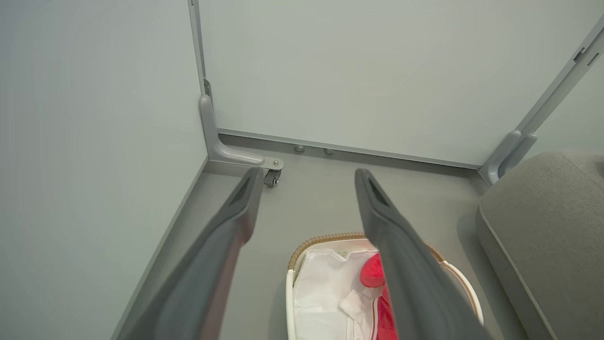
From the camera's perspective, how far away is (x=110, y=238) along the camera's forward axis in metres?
0.299

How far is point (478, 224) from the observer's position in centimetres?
58.9

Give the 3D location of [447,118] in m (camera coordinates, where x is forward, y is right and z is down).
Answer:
(0.682, 0.431, -0.131)

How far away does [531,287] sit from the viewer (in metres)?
0.424

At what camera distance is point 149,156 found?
36.5 cm

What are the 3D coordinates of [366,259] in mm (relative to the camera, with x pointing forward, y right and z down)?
(459, 128, 193)

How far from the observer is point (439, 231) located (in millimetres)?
653

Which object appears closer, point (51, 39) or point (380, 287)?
point (51, 39)

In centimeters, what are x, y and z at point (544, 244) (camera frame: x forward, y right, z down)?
(41.6, 46.1, 15.6)

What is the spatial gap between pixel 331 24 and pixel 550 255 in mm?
642

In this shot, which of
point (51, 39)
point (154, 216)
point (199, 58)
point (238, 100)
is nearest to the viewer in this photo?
point (51, 39)

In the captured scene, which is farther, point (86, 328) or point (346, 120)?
point (346, 120)

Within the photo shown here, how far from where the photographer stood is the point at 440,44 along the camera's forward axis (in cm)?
55.2

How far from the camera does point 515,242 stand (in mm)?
473

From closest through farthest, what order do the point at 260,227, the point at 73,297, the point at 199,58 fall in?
the point at 73,297, the point at 199,58, the point at 260,227

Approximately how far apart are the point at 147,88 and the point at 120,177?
135mm

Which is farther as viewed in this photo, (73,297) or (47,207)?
(73,297)

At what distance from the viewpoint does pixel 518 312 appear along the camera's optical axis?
461 millimetres

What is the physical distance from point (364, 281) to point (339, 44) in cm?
52.7

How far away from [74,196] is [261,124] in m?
0.513

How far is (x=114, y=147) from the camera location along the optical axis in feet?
0.940

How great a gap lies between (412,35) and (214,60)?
0.493 meters

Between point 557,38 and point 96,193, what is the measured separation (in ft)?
3.207
